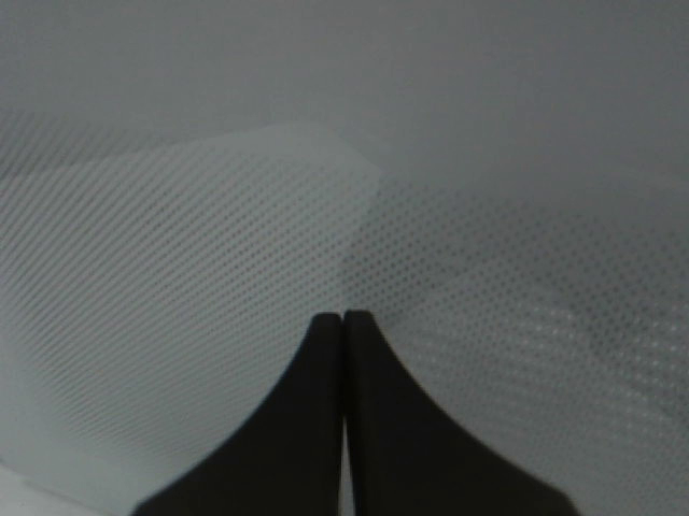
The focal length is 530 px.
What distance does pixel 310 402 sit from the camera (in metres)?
0.082

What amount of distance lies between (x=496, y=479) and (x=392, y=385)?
0.028 metres

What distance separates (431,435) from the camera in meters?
0.072

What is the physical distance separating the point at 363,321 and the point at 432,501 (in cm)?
5.7

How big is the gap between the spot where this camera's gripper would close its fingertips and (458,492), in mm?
64

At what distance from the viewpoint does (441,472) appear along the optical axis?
6.3 cm

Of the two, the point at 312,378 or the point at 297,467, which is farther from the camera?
the point at 312,378

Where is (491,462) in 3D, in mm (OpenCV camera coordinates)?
(18, 28, 65)

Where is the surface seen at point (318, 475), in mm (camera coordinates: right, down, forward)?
(-3, 28, 62)

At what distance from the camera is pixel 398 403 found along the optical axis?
0.266 ft

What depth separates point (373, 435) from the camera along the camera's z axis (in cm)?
7.2

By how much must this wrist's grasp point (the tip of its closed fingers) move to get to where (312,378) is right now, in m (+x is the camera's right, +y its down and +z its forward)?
(-0.005, -0.008, -0.032)

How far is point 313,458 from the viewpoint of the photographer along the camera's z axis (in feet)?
0.219

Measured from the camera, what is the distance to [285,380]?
3.51 inches

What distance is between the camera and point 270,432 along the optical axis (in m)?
0.074

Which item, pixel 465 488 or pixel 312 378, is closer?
pixel 465 488

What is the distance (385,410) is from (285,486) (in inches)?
0.90

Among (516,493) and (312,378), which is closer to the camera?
(516,493)

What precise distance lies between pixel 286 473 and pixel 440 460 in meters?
0.019

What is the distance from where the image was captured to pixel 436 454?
0.221 ft

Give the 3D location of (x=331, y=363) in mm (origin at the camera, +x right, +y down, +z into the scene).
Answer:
(-2, 23, 94)

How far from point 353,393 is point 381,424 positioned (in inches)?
0.50

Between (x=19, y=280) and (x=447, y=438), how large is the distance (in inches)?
7.17
